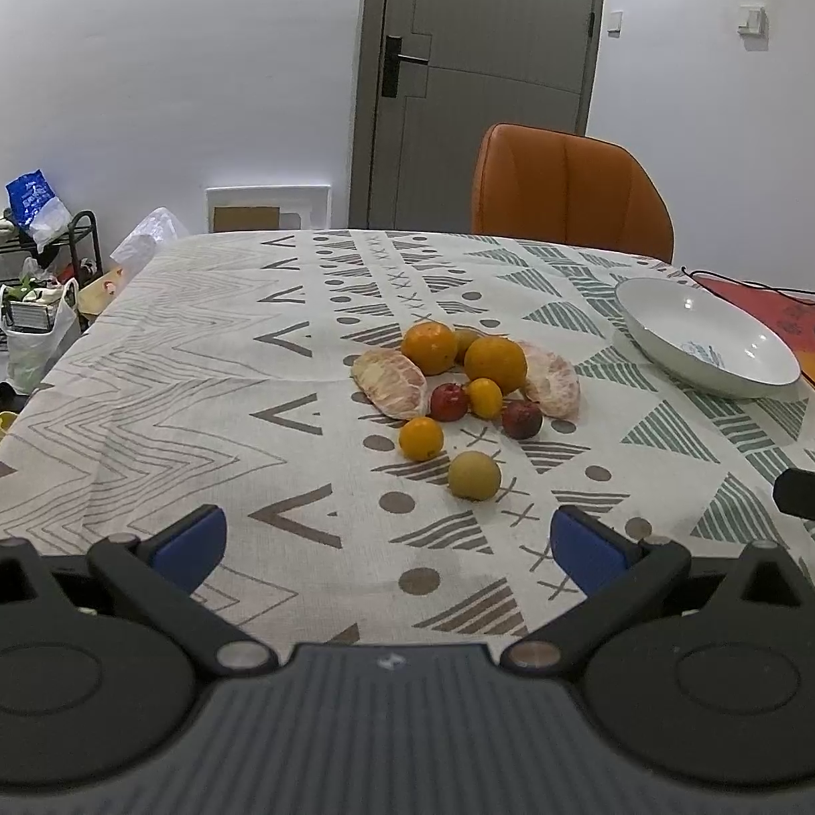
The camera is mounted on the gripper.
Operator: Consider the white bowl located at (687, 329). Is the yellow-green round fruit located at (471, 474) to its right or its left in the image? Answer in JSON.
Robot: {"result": "left"}
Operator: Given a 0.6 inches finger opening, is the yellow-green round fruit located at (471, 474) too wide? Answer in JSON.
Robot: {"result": true}
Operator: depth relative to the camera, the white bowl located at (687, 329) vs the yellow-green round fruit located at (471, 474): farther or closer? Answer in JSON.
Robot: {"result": "farther"}
